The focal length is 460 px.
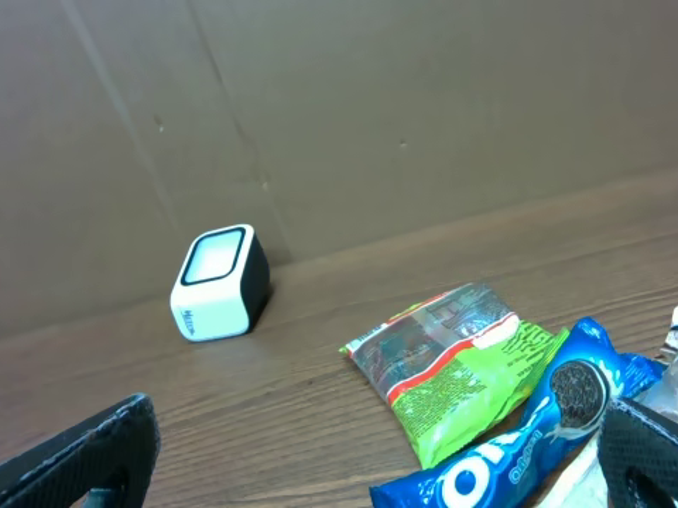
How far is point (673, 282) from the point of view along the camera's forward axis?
36.0 cm

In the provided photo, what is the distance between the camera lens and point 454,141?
22.47 inches

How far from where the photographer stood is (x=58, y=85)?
0.593m

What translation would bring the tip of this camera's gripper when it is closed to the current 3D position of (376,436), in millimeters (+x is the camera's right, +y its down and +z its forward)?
(20, 97, 234)

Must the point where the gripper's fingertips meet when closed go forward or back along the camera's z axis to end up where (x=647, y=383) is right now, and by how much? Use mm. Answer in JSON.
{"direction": "forward", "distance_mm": 171}

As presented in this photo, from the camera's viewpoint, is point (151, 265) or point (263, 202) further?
point (151, 265)

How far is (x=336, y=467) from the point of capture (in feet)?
1.039

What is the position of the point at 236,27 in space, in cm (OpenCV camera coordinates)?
(-11.8, -26.5, 54.2)

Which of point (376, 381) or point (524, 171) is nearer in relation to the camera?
point (376, 381)

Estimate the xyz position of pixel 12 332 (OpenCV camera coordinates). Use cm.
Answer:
(-52.1, 12.6, 77.3)

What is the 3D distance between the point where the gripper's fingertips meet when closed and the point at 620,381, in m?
0.239

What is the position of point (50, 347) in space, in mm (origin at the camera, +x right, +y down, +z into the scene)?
(-403, 132, 672)

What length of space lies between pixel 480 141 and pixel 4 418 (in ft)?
2.096

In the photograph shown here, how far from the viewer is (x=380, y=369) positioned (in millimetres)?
359

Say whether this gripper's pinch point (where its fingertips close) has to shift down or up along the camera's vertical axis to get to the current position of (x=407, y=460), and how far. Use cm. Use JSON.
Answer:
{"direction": "down", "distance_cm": 10.3}

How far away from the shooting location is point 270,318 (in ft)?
1.769

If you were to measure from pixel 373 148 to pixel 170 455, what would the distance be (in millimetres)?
404

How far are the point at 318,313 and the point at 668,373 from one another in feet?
1.097

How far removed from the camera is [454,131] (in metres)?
0.566

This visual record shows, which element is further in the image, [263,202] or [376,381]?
[263,202]

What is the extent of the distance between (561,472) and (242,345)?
1.122ft

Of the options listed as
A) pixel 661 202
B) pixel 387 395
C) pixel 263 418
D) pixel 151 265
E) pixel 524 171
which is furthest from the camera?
pixel 151 265

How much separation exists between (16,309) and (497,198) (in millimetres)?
750

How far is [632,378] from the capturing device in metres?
0.266

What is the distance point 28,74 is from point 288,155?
330 mm

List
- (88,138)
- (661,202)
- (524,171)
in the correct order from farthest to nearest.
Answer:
(88,138), (524,171), (661,202)

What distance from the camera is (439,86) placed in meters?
0.545
